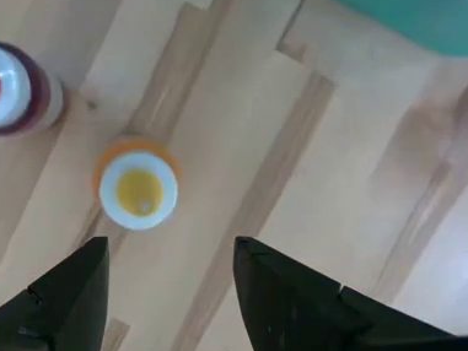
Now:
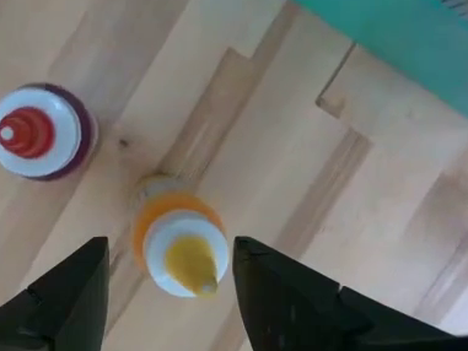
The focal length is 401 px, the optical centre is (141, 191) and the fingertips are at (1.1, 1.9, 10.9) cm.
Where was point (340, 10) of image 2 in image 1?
out of view
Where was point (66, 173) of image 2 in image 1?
[25, 127]
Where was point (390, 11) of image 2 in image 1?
out of view
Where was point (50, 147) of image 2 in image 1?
out of view
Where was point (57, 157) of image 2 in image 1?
[5, 105]
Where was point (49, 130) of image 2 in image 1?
out of view
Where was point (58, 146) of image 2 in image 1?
[5, 95]
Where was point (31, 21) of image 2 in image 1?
out of view
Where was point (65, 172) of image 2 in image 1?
[23, 125]
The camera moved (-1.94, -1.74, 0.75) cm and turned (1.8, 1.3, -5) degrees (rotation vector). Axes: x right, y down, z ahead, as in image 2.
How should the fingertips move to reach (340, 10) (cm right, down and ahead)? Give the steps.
Match in image 1: out of view, so can't triangulate
Depth by eye ~ 19.5 cm
Right of the camera ~ 9.8 cm
Down from the camera ~ -8.9 cm
Offset = (right, down, depth) - fingertips = (9.8, -8.9, 19.5) - (1.1, 1.9, 10.9) = (8.7, -10.8, 8.6) cm
Between the fingers? no
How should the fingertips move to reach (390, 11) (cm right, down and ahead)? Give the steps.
Match in image 1: out of view, so can't triangulate
Depth by eye ~ 17.1 cm
Right of the camera ~ 10.8 cm
Down from the camera ~ -7.8 cm
Offset = (right, down, depth) - fingertips = (10.8, -7.8, 17.1) - (1.1, 1.9, 10.9) = (9.7, -9.7, 6.2) cm
Between the fingers? no
